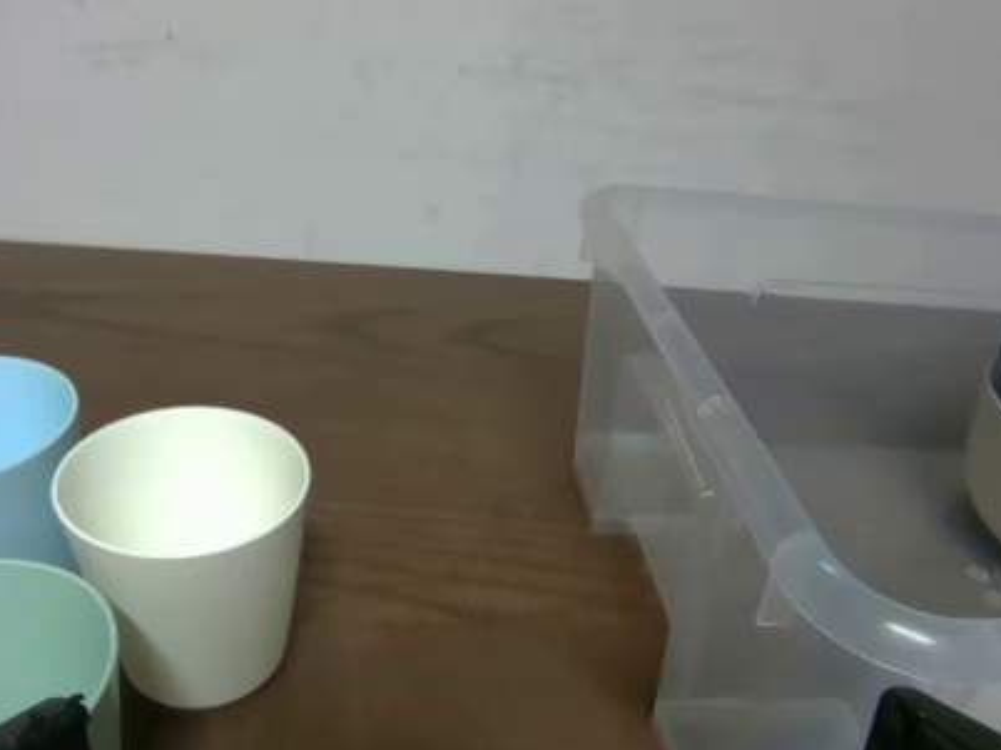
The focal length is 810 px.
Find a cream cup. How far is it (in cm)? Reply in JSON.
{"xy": [180, 561], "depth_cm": 22.8}
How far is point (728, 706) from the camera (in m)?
0.239
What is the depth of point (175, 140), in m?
0.556
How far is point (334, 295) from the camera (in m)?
0.559
